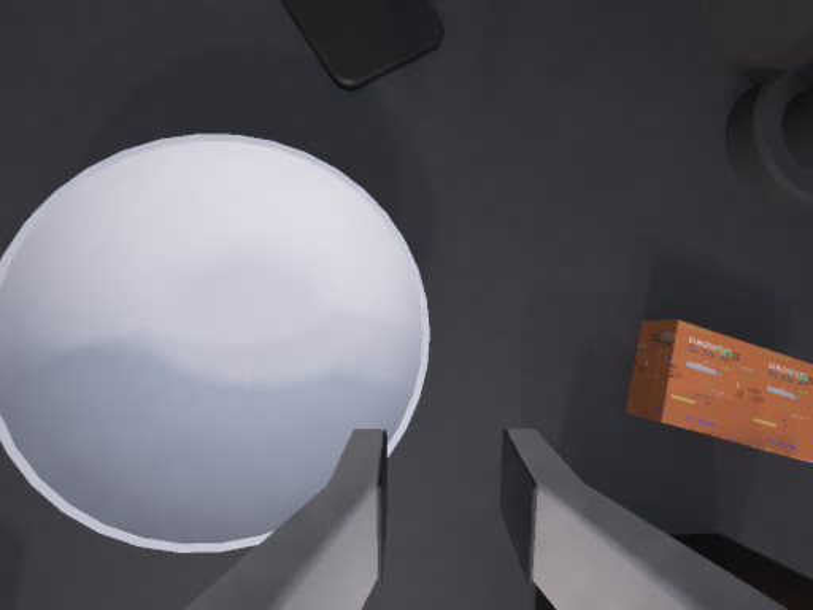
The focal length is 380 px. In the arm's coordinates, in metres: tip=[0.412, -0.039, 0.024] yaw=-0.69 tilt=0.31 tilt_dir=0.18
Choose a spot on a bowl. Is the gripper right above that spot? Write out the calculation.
Bowl: pixel (204, 339)
Going straight down, the gripper lands at: (398, 416)
Offset right in the picture ≈ -0.086 m
Offset up in the picture ≈ 0.033 m
Picture right, in the arm's axes = (cos(yaw), sin(yaw)) = (cos(-0.69), sin(-0.69)) = (0.771, -0.637)
Picture up, in the arm's axes = (-sin(yaw), cos(yaw)) = (0.637, 0.771)
Move = offset right * picture right + offset up * picture up = -0.086 * (0.771, -0.637) + 0.033 * (0.637, 0.771) = (-0.045, 0.080) m
Target = tip + move = (0.412, -0.039) + (-0.045, 0.080) = (0.367, 0.041) m
Length of the move = sqrt((-0.045)^2 + 0.080^2) = 0.092 m
Lined up (within 0.02 m)? 0.092 >= 0.02, so no
